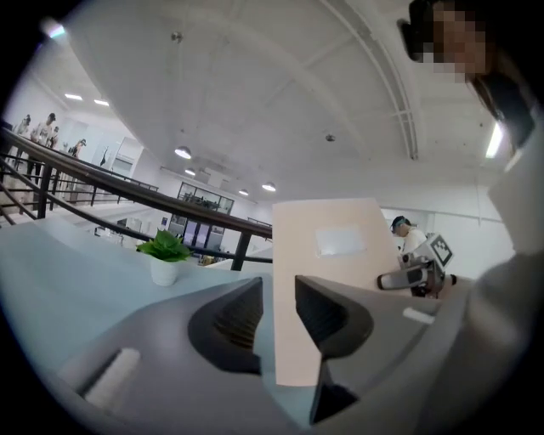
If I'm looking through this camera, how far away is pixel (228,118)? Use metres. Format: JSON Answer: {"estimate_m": 2.598}
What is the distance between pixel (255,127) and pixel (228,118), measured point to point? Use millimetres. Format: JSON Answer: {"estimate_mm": 707}
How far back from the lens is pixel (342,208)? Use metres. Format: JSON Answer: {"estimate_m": 0.254}
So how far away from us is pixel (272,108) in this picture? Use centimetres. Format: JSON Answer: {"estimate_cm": 221.3}
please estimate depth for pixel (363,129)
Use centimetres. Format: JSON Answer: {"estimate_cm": 201.5}
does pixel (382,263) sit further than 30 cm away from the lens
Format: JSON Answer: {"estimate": false}
